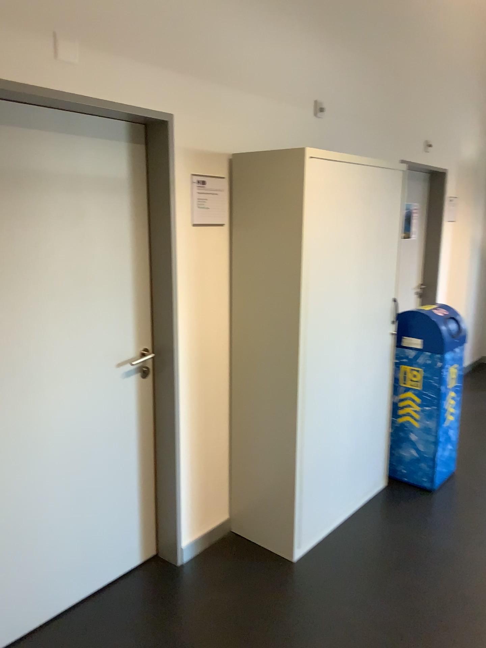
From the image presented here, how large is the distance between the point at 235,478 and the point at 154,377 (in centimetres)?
73

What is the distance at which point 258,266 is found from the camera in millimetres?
2451

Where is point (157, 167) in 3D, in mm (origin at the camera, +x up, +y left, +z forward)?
(627, 356, 2256)

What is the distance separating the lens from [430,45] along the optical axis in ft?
13.4

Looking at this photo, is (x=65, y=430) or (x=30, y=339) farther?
(x=65, y=430)

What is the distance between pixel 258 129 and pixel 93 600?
225cm

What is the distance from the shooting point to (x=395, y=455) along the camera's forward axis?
3240mm

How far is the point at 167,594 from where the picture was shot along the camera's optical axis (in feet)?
7.64

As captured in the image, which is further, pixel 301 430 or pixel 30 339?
pixel 301 430

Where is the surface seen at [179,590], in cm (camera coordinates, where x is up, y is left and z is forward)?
(-120, 27, 237)

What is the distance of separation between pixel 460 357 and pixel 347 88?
177 cm

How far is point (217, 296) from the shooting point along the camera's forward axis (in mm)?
2584

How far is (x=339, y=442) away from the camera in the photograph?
277 cm

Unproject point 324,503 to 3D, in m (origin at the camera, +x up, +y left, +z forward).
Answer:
(-0.94, -0.41, 2.70)

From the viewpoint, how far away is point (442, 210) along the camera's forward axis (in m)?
4.73

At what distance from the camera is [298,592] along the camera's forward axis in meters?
2.34

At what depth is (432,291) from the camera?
4824 millimetres

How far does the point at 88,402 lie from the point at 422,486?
2.12 metres

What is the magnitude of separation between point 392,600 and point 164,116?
2.22 m

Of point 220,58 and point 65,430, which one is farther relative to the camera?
point 220,58

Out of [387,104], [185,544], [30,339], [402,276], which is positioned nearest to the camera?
[30,339]

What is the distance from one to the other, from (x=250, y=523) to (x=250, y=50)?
229 cm

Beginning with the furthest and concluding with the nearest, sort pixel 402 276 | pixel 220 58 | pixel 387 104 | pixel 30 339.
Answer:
pixel 402 276 → pixel 387 104 → pixel 220 58 → pixel 30 339
